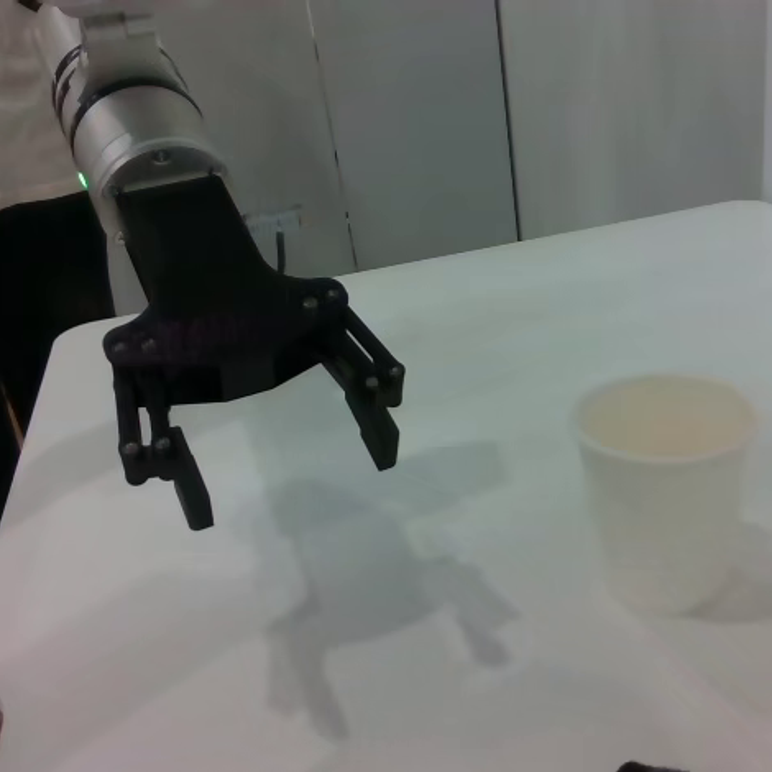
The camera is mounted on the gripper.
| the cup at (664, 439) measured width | 5.9 cm |
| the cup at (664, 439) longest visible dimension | 10.1 cm |
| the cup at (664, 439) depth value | 42.8 cm |
